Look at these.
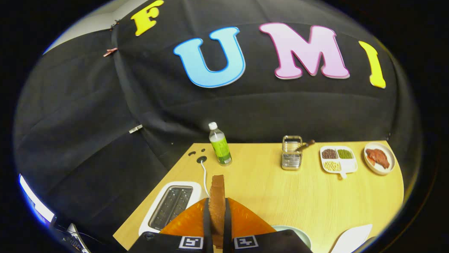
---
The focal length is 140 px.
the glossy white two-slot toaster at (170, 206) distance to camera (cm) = 25
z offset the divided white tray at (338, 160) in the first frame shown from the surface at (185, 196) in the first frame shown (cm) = 13
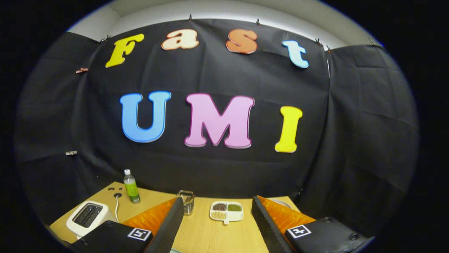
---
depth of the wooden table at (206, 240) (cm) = 35
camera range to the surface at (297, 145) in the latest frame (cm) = 83
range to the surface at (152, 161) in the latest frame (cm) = 72
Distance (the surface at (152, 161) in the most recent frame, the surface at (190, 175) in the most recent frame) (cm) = 24
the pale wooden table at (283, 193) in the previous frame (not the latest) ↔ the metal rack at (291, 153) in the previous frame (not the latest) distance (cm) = 17
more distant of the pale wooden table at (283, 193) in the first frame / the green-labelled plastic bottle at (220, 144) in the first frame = green-labelled plastic bottle
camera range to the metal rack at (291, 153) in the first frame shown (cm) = 46
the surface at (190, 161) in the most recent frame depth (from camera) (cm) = 74
